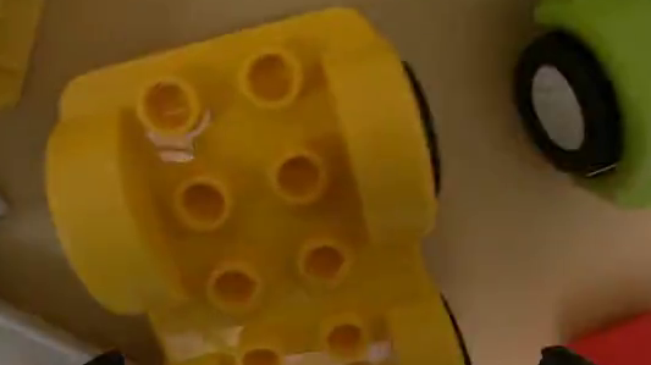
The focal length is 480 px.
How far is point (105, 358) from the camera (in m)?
0.086
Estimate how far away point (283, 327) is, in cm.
8.7
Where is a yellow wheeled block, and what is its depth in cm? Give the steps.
Pixel: (242, 198)
Edge pixels: (112, 309), (433, 224)
Span in pixels = √((433 - 112)² + (309 - 224)²) = 332 px
True span ≈ 5.4 cm
Depth = focal length · true span / span in pixels = 480 · 5.4 / 332 = 7.8 cm
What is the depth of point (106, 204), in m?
0.068
